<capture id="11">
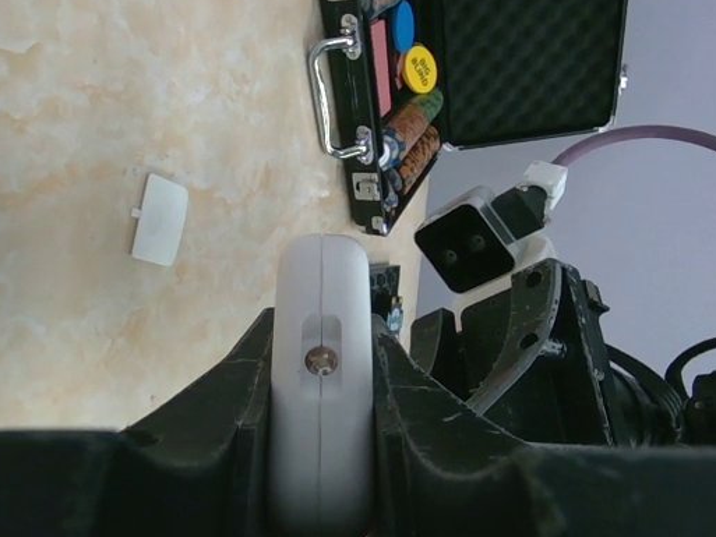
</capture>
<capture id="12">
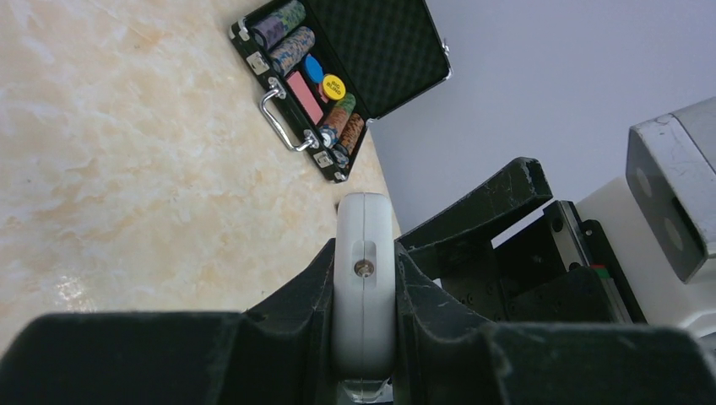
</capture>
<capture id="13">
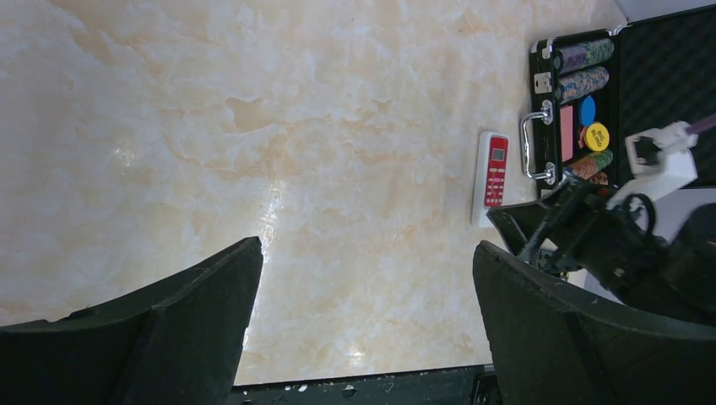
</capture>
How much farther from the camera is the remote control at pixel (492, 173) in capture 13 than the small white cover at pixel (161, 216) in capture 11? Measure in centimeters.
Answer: 15.3 cm
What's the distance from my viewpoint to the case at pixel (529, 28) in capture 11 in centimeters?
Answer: around 68.0 cm
